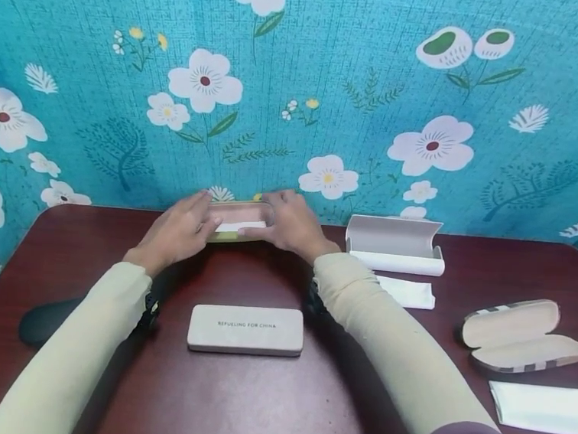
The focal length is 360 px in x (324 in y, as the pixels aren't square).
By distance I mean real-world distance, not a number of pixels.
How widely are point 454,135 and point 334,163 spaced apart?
168mm

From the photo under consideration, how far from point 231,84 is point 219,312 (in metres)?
0.339

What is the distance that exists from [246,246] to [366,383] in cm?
29.5

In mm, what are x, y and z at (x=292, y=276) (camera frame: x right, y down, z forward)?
(6, 111, 607)

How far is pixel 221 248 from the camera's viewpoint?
61.0cm

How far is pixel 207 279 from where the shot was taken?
0.573 meters

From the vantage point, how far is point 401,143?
1.752ft

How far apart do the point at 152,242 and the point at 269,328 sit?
20.7 cm

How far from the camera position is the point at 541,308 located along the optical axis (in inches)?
21.64

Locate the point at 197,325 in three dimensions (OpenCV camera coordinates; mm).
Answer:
(-128, 168, 490)

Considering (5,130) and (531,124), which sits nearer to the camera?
(531,124)

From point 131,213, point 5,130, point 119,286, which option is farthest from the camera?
point 131,213

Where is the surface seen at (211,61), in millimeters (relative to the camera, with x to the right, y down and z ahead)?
(-94, -207, 438)

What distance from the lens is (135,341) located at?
49.0 centimetres

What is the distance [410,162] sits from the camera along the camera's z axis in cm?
55.8

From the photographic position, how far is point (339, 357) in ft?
1.698

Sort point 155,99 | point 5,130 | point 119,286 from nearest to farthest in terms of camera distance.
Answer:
point 119,286 < point 155,99 < point 5,130

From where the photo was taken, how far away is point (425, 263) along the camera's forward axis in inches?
23.73

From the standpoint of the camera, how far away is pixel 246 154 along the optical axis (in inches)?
21.80

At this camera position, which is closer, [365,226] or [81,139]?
[81,139]

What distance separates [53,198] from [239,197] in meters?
0.356

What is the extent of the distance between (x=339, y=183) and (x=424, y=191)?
0.457 ft

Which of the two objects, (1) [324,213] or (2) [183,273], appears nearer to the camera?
(2) [183,273]
